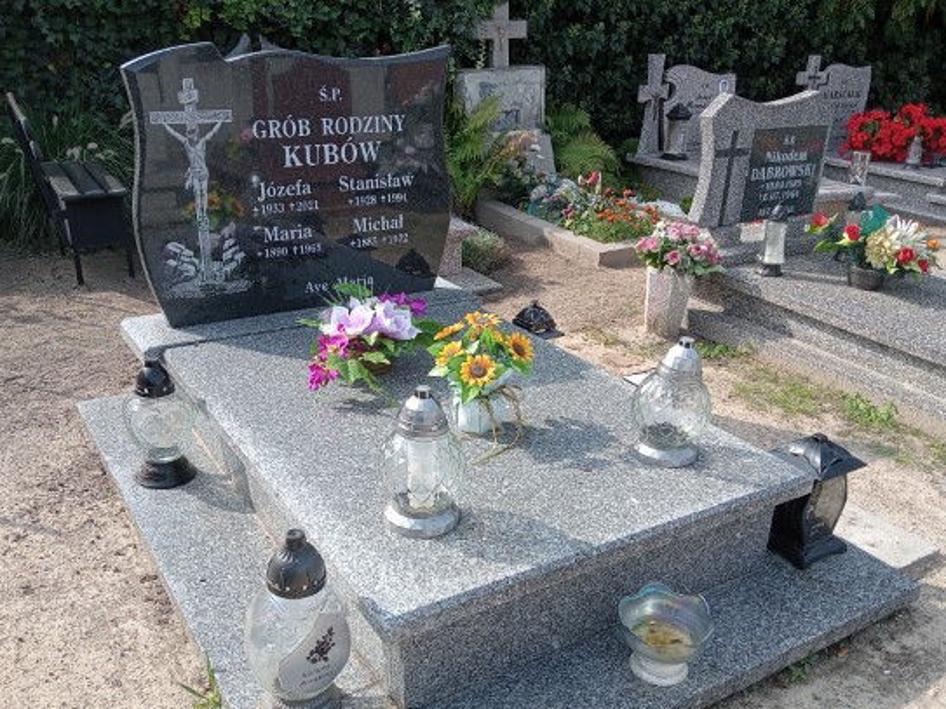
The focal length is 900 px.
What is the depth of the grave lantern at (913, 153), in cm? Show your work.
Endpoints: (917, 134), (912, 168)
Physical size ≈ 24.4 cm
Size in the image = √((917 - 912)² + (168 - 134)²) = 34 px
Depth = focal length × physical size / size in the image = 900 × 24.4 / 34 = 645.9 cm
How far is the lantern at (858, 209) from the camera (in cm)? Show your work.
Endpoints: (865, 195), (833, 256)
Physical size ≈ 30.9 cm
Size in the image = √((865 - 833)² + (256 - 195)²) = 69 px
Depth = focal length × physical size / size in the image = 900 × 30.9 / 69 = 403.0 cm
